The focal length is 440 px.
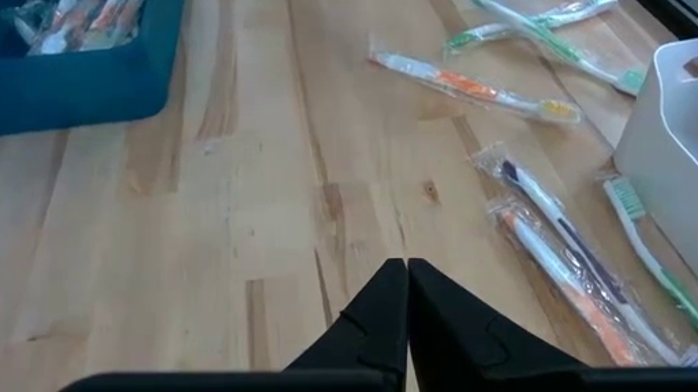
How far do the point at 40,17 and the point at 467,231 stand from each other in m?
0.449

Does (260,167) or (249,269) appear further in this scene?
(260,167)

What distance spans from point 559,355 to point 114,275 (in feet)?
0.907

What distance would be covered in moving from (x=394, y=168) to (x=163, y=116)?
0.630 feet

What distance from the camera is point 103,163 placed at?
0.335 meters

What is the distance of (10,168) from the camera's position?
337 mm

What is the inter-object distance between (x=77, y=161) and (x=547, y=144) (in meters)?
0.348

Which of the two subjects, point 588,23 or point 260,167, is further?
point 588,23

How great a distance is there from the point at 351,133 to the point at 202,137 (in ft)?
0.374

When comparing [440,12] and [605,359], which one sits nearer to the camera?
[605,359]

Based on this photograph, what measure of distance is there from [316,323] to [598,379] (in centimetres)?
22.4

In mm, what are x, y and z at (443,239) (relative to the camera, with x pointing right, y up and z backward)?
(59, -27, -276)

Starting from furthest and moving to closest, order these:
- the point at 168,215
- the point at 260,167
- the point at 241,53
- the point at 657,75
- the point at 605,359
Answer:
the point at 241,53 > the point at 260,167 > the point at 168,215 > the point at 657,75 > the point at 605,359

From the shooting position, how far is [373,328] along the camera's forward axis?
0.069 meters

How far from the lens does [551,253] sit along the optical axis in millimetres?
257

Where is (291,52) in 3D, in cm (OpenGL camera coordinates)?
(-5.1, 13.0, -41.0)

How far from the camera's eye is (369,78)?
1.250 ft

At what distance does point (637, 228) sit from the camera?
0.268 metres

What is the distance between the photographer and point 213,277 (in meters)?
0.270

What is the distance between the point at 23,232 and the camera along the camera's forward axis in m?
0.299

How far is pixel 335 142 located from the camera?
1.099 feet

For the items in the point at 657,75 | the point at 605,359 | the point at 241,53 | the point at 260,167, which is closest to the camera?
the point at 605,359

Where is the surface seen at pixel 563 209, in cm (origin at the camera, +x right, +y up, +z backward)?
(14.1, -0.9, -28.3)
